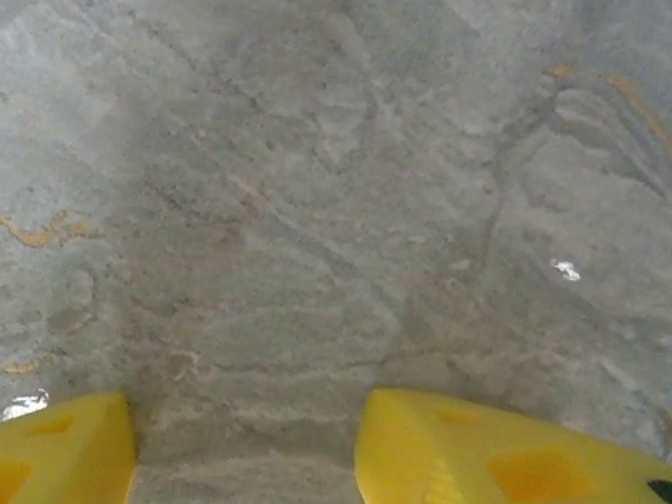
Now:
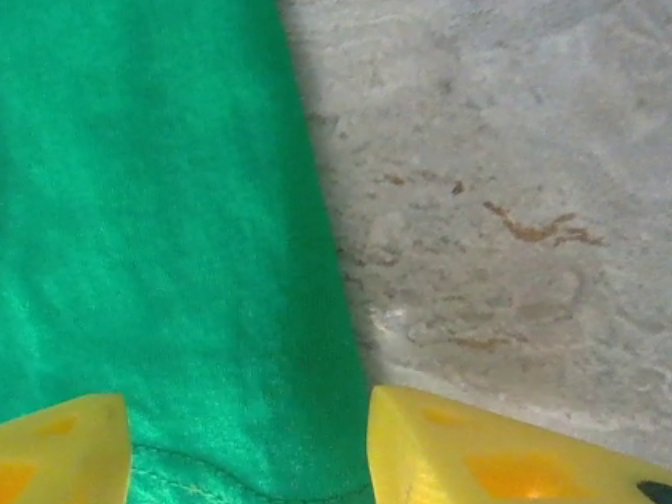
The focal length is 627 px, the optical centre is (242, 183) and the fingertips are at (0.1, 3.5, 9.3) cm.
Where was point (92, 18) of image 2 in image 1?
out of view
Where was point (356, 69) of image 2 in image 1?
out of view
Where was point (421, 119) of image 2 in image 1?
out of view
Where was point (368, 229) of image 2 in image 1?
out of view
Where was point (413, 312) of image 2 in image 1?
out of view
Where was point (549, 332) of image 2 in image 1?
[82, 338]
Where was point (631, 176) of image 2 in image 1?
[103, 161]
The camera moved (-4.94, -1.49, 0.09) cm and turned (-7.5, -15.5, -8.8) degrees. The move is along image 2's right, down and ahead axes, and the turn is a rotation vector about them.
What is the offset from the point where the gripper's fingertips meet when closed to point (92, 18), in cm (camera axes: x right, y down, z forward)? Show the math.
In image 1: out of view, so can't triangulate
Depth by eye ≈ 10.9 cm
Right of the camera = (x - centre x) × depth / focal length = (92 - 242) × 10.9 / 627 = -2.6 cm
Down from the camera = (y - centre y) × depth / focal length = (18 - 183) × 10.9 / 627 = -2.9 cm
Offset = (right, down, depth) - fingertips = (-2.6, -2.9, 10.9) - (0.1, 3.5, 9.3) = (-2.7, -6.4, 1.6) cm
Between the fingers? no
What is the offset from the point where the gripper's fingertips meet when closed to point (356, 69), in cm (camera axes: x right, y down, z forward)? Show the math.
In image 1: out of view, so can't triangulate
Depth by eye ≈ 10.0 cm
Right of the camera = (x - centre x) × depth / focal length = (356 - 242) × 10.0 / 627 = 1.8 cm
Down from the camera = (y - centre y) × depth / focal length = (69 - 183) × 10.0 / 627 = -1.8 cm
Offset = (right, down, depth) - fingertips = (1.8, -1.8, 10.0) - (0.1, 3.5, 9.3) = (1.7, -5.3, 0.7) cm
Between the fingers? no
